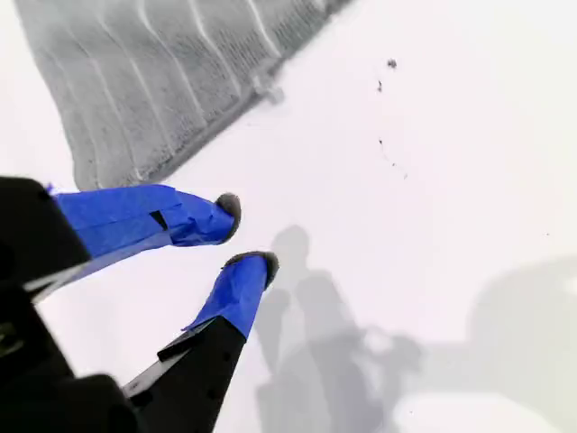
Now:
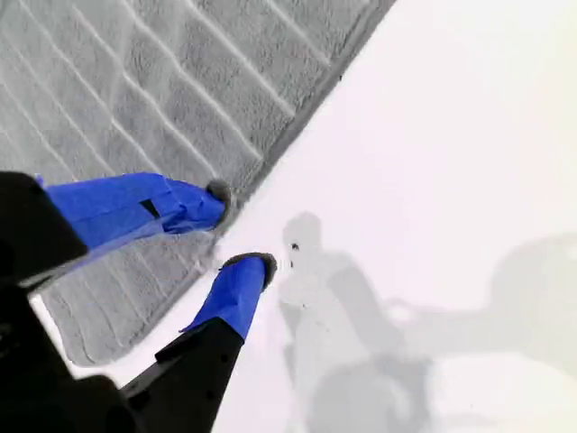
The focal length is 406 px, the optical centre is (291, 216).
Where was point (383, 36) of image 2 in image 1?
out of view
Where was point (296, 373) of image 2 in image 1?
[367, 259]
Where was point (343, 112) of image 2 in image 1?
out of view
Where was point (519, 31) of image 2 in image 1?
out of view
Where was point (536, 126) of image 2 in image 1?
out of view
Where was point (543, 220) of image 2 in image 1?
out of view
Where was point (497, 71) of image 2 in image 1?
out of view
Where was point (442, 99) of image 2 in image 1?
out of view
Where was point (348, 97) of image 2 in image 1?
out of view
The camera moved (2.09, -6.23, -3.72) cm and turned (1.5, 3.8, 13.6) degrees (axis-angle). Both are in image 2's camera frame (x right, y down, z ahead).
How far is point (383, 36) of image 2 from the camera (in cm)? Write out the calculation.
Match in image 1: out of view, so can't triangulate
Estimated depth ≈ 16.3 cm
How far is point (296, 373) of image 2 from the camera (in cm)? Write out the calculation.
Match in image 1: (367, 259)
Lens distortion: small
Corrected for the turn = (367, 259) rotated by (-1.5, -3.8, -13.6) degrees = (349, 253)
Disparity in y = 253 - 373 = -120 px
Pixels from centre = 253 - 216 = 37 px
Depth = (focal length × move down - pixels from centre × move ahead) / disparity = (406 × (-6.23) - 37 × (-3.72)) / (-120) = (-2529.38 - (-137.64)) / (-120) = -2391.74 / (-120) = 19.9 cm
